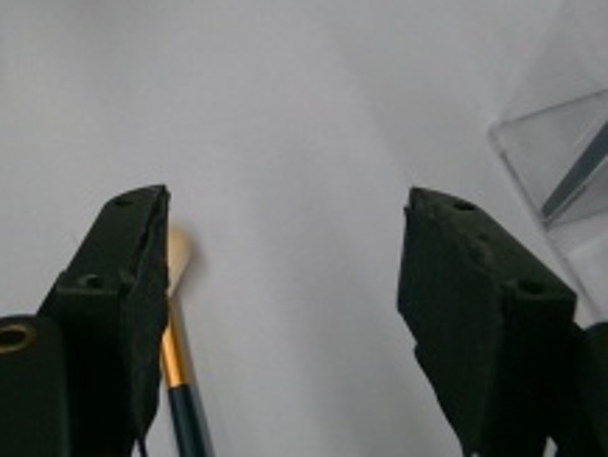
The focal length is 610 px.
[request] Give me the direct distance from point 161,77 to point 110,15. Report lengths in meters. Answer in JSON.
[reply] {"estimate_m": 0.042}
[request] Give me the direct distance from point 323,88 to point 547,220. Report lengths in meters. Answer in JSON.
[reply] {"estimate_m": 0.093}
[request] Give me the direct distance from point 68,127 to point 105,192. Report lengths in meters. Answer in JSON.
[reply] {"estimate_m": 0.034}
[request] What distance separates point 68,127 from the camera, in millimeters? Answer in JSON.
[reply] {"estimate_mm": 228}
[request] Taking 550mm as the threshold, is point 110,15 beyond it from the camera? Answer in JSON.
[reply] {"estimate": false}
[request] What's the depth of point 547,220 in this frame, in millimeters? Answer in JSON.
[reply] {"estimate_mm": 216}
